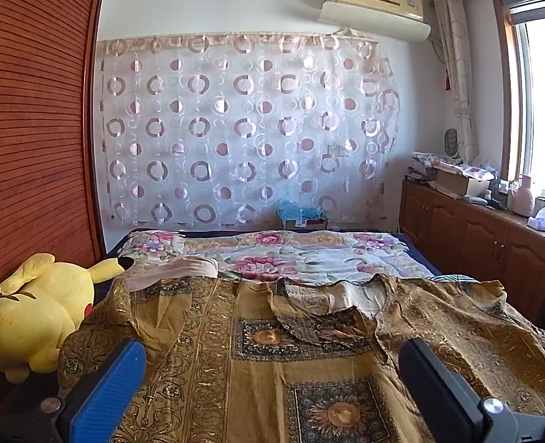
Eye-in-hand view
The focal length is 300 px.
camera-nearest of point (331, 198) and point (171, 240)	Point (171, 240).
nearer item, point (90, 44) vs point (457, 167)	Point (90, 44).
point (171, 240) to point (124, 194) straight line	93 cm.
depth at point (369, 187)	221 cm.
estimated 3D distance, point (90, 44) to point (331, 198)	183 cm.
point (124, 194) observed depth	204 cm.
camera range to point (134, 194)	205 cm.
